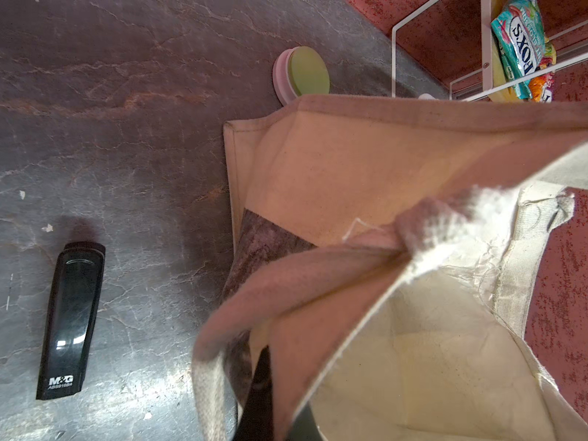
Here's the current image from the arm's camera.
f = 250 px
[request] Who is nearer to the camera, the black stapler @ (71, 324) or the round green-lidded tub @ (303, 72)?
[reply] Closer: the black stapler
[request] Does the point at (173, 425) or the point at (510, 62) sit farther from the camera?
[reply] It would be the point at (510, 62).
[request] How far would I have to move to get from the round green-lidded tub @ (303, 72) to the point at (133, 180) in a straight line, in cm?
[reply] They're about 24 cm apart.
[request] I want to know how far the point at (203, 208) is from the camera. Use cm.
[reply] 27 cm or so.
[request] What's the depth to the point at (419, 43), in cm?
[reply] Depth: 58 cm.
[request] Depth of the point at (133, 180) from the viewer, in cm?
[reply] It's roughly 23 cm from the lens.
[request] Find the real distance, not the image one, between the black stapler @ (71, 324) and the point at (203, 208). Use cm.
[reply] Somewhere around 14 cm.
